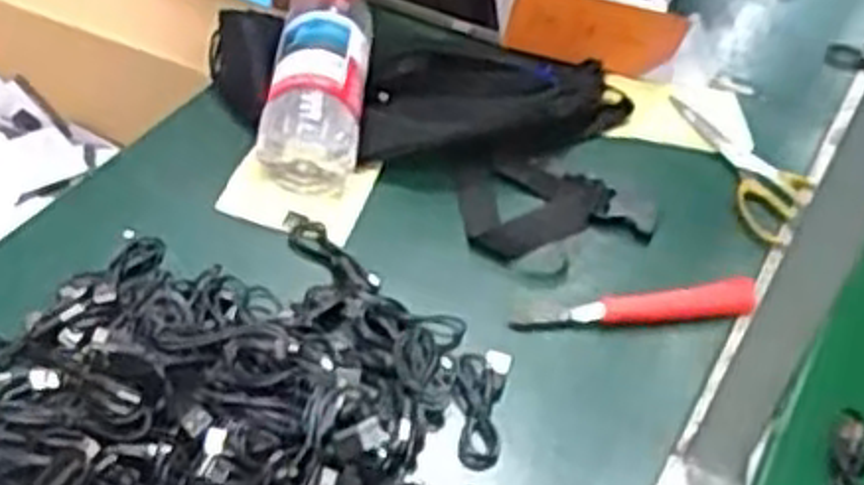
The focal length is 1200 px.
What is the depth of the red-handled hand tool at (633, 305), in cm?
73.6
